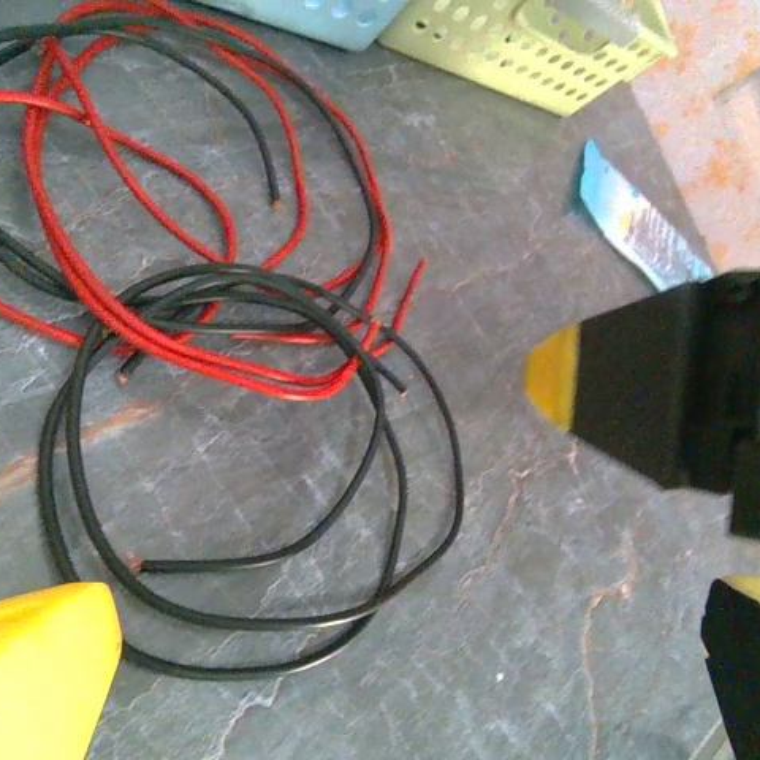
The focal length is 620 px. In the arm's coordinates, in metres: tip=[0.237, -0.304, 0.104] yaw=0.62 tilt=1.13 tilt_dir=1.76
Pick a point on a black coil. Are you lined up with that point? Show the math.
Black coil: at (243, 458)
Going straight down, the gripper lands at: (169, 659)
Offset right in the image: about 0.013 m
Offset up in the image: about 0.057 m
Image right, in the arm's axes = (cos(yaw), sin(yaw)) = (cos(0.62), sin(0.62)) = (0.814, 0.581)
Image up, in the arm's axes = (-sin(yaw), cos(yaw)) = (-0.581, 0.814)
Move = offset right * image right + offset up * image up = 0.013 * (0.814, 0.581) + 0.057 * (-0.581, 0.814) = (-0.023, 0.054) m
Goal = tip + move = (0.237, -0.304) + (-0.023, 0.054) = (0.214, -0.250) m
Length of the move = sqrt((-0.023)^2 + 0.054^2) = 0.059 m
Lined up (within 0.02 m)? 0.059 >= 0.02, so no
